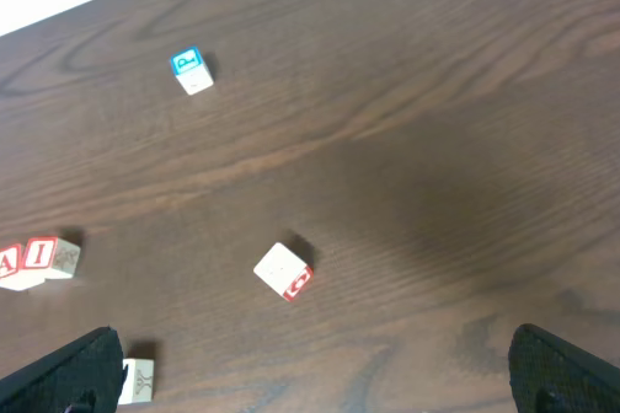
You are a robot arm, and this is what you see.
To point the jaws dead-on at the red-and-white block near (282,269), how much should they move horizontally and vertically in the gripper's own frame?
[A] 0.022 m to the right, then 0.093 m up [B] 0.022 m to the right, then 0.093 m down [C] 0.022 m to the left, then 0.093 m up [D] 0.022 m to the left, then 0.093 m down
D
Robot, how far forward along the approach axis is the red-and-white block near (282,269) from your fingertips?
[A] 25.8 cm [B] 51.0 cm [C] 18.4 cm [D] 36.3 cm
C
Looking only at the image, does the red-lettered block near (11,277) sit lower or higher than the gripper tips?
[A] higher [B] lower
A
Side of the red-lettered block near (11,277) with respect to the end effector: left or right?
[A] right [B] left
B
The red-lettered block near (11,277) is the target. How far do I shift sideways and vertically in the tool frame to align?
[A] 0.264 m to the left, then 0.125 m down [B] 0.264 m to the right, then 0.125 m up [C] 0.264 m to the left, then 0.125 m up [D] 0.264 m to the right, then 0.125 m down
A
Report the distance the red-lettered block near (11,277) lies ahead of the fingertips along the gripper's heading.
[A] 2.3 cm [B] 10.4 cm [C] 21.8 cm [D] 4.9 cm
C
